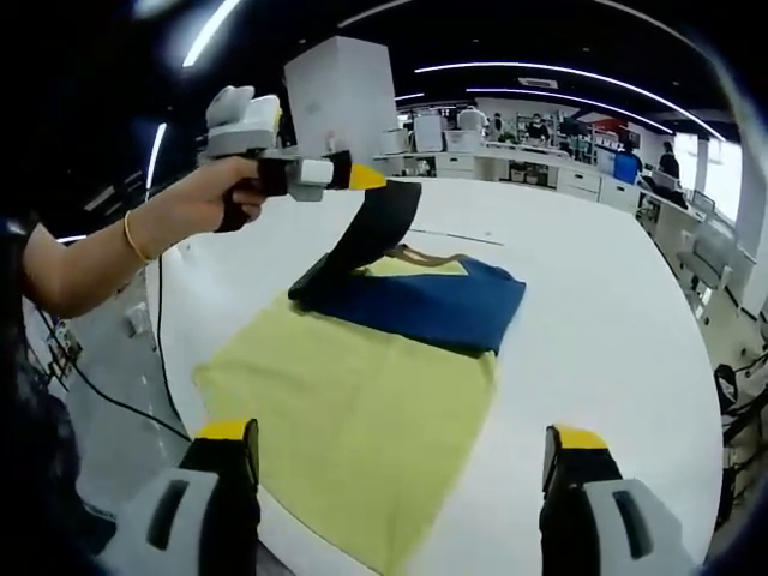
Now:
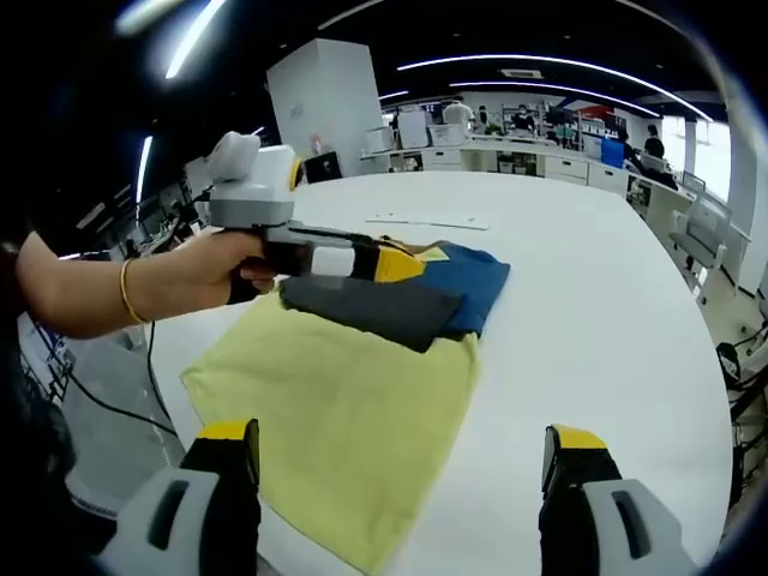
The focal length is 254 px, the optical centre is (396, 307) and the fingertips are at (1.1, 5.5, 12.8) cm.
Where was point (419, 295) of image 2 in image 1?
[437, 308]
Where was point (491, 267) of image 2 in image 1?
[508, 284]
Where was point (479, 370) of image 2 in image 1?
[496, 386]
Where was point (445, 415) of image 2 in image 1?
[462, 428]
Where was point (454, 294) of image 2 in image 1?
[472, 310]
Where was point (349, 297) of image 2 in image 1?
[366, 304]
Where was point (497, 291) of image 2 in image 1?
[513, 309]
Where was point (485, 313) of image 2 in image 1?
[502, 332]
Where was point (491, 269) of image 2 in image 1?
[508, 287]
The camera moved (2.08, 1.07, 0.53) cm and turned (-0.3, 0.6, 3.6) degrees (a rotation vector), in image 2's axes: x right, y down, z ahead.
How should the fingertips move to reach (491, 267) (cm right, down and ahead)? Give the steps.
In image 1: (508, 284)
Lens distortion: too large to triangulate
Depth by eye ≈ 33.5 cm
Right of the camera ≈ 13.3 cm
Down from the camera ≈ -5.7 cm
From the fingertips = (right, down, depth) - fingertips = (13.3, -5.7, 33.5) - (1.1, 5.5, 12.8) = (12.2, -11.2, 20.7) cm
Would closing now pinch that exact spot? no
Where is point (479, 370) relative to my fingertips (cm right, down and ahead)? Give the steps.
In image 1: (496, 386)
Lens distortion: too large to triangulate
Depth by eye ≈ 22.7 cm
Right of the camera ≈ 7.9 cm
Down from the camera ≈ 5.9 cm
From the fingertips = (right, down, depth) - fingertips = (7.9, 5.9, 22.7) - (1.1, 5.5, 12.8) = (6.8, 0.4, 9.9) cm
Would closing now pinch that exact spot? no
